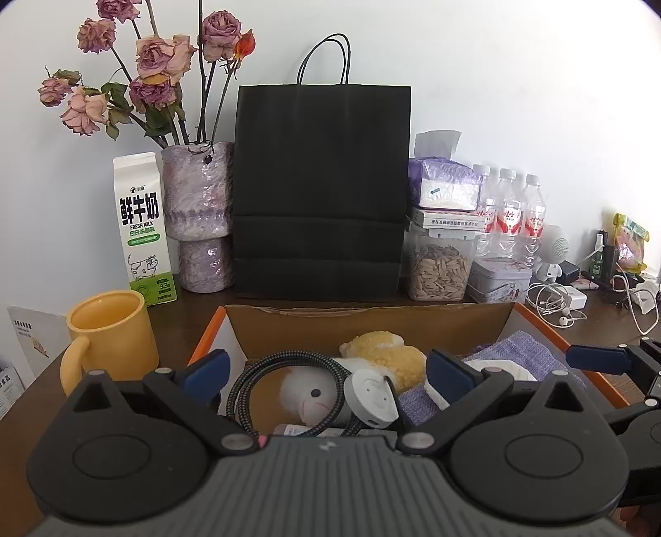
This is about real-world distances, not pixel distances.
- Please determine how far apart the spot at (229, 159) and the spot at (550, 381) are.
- roughly 46.9 centimeters
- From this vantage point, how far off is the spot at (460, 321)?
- roughly 31.6 centimeters
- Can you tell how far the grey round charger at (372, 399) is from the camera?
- roughly 17.3 centimeters
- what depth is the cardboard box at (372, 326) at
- roughly 30.9 centimeters
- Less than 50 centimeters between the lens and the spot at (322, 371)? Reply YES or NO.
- YES
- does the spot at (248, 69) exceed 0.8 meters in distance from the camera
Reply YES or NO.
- NO
